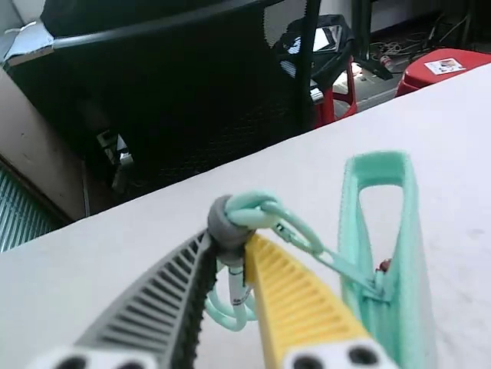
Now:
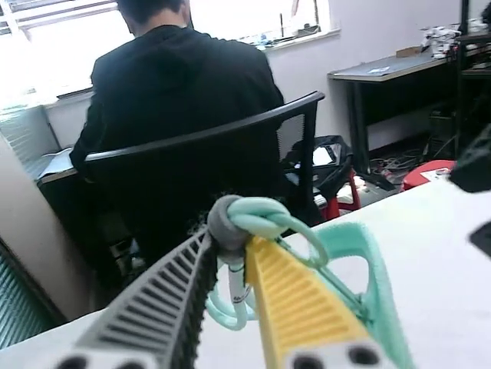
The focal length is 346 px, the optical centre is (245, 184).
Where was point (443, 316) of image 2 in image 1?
[441, 233]
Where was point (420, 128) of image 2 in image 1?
[428, 7]
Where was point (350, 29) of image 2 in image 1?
out of view
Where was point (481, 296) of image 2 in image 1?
[481, 214]
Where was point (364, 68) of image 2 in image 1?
out of view
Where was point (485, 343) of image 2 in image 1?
[480, 262]
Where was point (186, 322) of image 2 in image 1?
on the gripper
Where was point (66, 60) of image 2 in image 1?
out of view
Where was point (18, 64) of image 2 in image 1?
out of view
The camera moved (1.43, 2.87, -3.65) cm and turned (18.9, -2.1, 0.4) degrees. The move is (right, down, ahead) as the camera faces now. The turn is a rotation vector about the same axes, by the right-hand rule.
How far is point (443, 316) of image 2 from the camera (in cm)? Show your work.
Same point in image 1: (441, 233)
Lens distortion: small
With the camera's turn undone = (441, 233) rotated by (-18.9, 2.1, -0.4) degrees = (482, 361)
Parallax in y = 361 - 316 = 45 px
Pixels from centre = 361 - 184 = 177 px
Depth = (focal length * move down - pixels from centre * move ahead) / parallax = (346 * 2.87 - 177 * (-3.65)) / 45 = (993.02 - (-646.05)) / 45 = 1639.07 / 45 = 36.4 cm
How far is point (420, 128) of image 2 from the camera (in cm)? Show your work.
Same point in image 1: (428, 7)
Lens distortion: small
With the camera's turn undone = (428, 7) rotated by (-18.9, 2.1, -0.4) degrees = (424, 131)
Parallax in x = 424 - 420 = 4 px, too small to triangulate
Depth: about 243.4 cm
